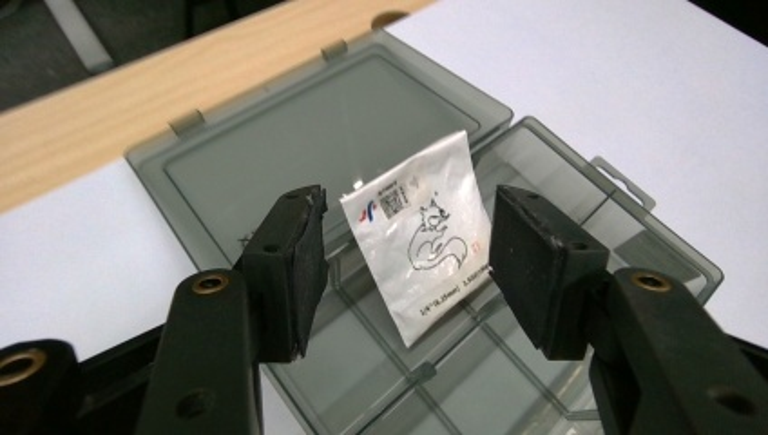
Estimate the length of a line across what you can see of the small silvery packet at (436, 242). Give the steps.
Actual span ~ 7.6 cm
Edge pixels: (401, 164), (461, 298)
Span in the image = sqrt((461 - 401)**2 + (298 - 164)**2) = 147 px
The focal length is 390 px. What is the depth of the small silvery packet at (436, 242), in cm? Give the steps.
Depth = focal length * actual span / span in the image = 390 * 7.6 / 147 = 20.2 cm
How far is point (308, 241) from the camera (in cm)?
9.1
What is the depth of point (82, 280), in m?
0.202
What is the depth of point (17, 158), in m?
0.254
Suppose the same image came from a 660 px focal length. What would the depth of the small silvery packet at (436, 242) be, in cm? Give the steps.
Depth = focal length * actual span / span in the image = 660 * 7.6 / 147 = 34.1 cm
